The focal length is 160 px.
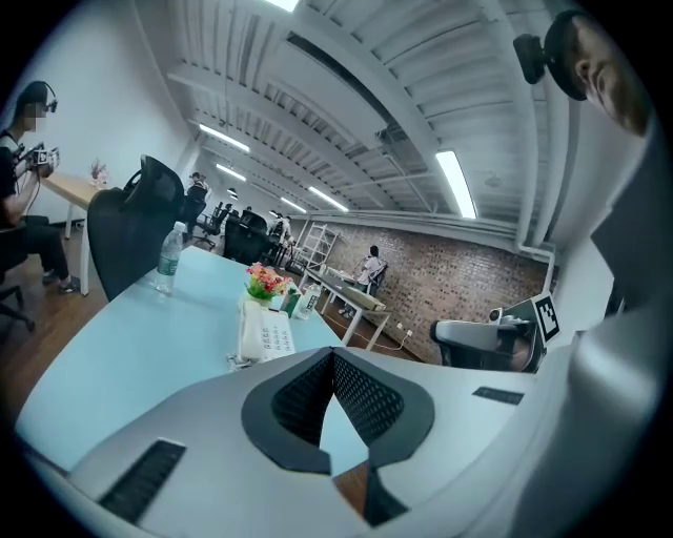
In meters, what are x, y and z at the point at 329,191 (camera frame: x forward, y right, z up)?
(4.601, -0.152, 2.311)

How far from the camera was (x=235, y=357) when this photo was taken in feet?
1.052

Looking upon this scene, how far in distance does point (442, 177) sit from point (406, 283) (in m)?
2.213

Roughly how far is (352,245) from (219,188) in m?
4.750

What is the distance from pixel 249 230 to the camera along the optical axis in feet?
4.459

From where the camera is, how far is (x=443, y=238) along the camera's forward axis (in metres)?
2.992

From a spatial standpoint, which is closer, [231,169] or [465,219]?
[465,219]

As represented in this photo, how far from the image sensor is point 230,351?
0.336 metres

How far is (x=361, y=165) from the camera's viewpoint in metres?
2.920

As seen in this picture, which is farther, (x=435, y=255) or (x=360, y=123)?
(x=435, y=255)

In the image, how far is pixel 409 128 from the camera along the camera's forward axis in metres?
1.325

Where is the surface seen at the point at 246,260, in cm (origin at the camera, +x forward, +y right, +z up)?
(147.6, -88.2, 6.9)

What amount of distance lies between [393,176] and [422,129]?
1503mm

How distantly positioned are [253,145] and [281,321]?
4.566 metres

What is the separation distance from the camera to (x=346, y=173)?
291.1 cm

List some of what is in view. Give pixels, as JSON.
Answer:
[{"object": "phone", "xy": [260, 334]}]

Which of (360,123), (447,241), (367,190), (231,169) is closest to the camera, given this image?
(360,123)

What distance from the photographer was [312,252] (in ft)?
17.237
